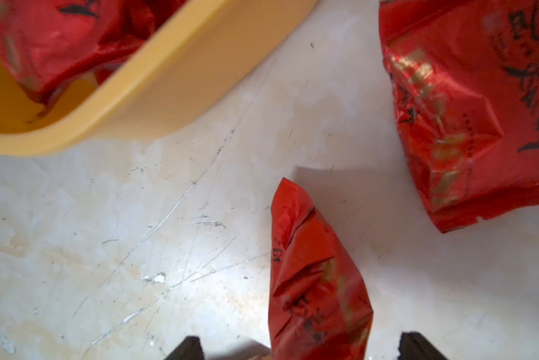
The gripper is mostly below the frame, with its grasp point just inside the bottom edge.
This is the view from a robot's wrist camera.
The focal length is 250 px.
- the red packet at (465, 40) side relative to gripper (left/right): Right
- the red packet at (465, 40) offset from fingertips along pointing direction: 48 mm
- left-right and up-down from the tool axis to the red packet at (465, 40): Right by 61 mm and up by 98 mm
